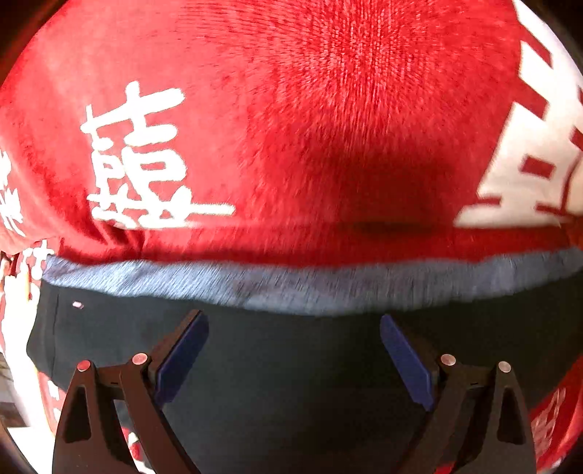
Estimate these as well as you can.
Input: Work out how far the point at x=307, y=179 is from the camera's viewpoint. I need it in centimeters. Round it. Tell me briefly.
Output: The point at x=307, y=179 lies at roughly 13 cm from the camera.
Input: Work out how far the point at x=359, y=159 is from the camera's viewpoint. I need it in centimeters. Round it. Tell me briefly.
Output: The point at x=359, y=159 lies at roughly 12 cm from the camera.
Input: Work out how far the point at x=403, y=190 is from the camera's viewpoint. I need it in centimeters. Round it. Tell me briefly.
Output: The point at x=403, y=190 lies at roughly 13 cm from the camera.
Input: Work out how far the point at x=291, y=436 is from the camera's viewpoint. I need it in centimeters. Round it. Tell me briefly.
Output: The point at x=291, y=436 lies at roughly 11 cm from the camera.
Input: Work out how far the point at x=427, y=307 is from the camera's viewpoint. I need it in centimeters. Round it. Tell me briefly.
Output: The point at x=427, y=307 lies at roughly 13 cm from the camera.
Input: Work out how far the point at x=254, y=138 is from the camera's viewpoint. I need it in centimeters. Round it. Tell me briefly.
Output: The point at x=254, y=138 lies at roughly 11 cm from the camera.
